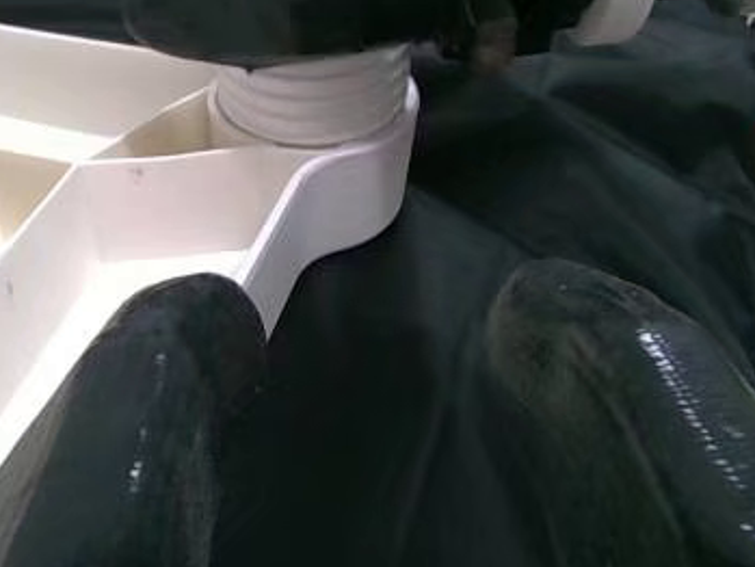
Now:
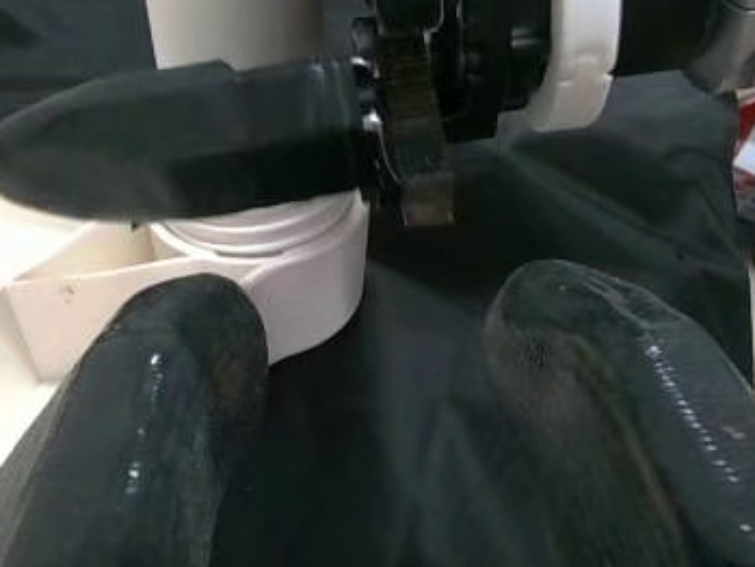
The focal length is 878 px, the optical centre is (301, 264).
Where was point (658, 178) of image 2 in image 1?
[687, 131]
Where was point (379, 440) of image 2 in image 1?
[415, 342]
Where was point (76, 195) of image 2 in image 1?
moved
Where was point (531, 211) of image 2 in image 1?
[564, 151]
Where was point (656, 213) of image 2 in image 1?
[684, 161]
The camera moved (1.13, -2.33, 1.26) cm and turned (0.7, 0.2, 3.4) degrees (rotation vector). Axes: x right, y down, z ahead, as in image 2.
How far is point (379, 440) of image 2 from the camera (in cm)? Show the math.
Same point in image 1: (415, 342)
Lens distortion: small
With the camera's turn undone = (415, 342) rotated by (-0.7, -0.2, -3.4) degrees = (417, 346)
Parallax in y = 346 - 440 = -94 px
Pixels from centre = 346 - 264 = 82 px
Depth = (focal length * move down - pixels from centre * move ahead) / parallax = (878 * (-2.33) - 82 * 1.26) / (-94) = (-2045.74 - 103.32) / (-94) = -2149.06 / (-94) = 22.9 cm
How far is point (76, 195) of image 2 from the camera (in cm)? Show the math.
Same point in image 1: it moved, so can't triangulate
Depth by eye: about 15.4 cm
